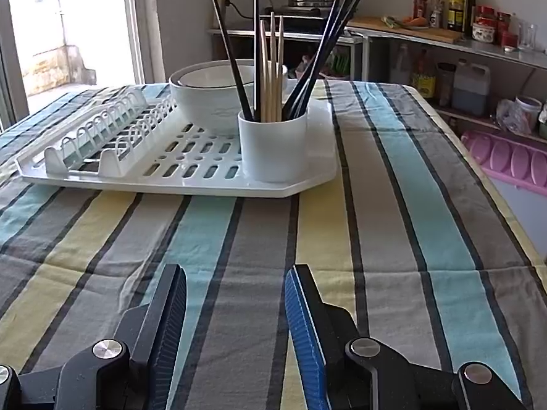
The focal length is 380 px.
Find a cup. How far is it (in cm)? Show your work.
Position in the image: (274, 149)
Opposite edges: (240, 146), (306, 148)
Size in the image = √((306 - 240)² + (148 - 146)²) = 66 px
Actual size ≈ 6.4 cm
Depth = focal length · actual size / size in the image = 380 · 6.4 / 66 = 36.8 cm
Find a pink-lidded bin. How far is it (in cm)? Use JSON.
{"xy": [535, 180], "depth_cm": 102.2}
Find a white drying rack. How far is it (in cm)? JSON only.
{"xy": [134, 144], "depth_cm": 45.9}
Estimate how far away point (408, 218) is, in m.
0.320
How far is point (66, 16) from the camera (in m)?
2.757
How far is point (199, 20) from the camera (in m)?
1.628
